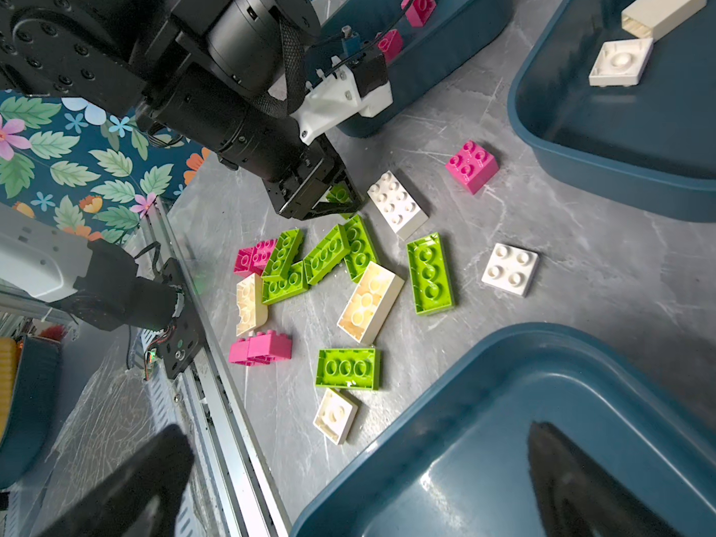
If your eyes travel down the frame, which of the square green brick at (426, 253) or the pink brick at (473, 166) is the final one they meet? the square green brick
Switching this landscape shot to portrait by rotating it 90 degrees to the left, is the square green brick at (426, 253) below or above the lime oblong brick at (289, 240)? above
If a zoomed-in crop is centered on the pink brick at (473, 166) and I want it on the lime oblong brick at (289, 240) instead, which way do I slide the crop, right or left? left
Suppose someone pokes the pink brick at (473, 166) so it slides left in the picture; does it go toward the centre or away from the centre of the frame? toward the centre
